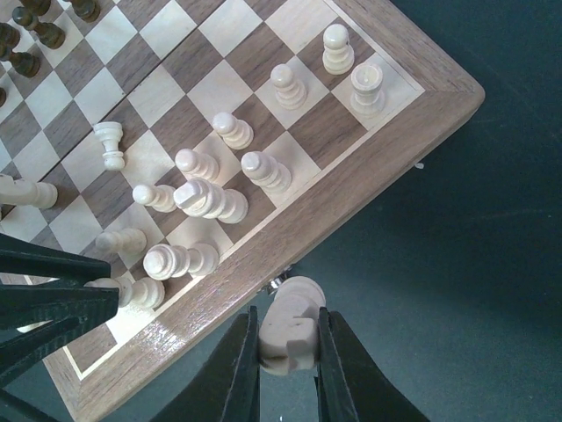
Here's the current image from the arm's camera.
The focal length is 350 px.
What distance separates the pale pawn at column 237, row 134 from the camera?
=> Approximately 17.9 centimeters
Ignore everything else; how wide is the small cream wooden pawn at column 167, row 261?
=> Approximately 1.4 centimeters
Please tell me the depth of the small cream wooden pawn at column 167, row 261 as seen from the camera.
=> Approximately 14.4 centimeters
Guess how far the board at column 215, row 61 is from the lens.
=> Approximately 20.0 centimeters
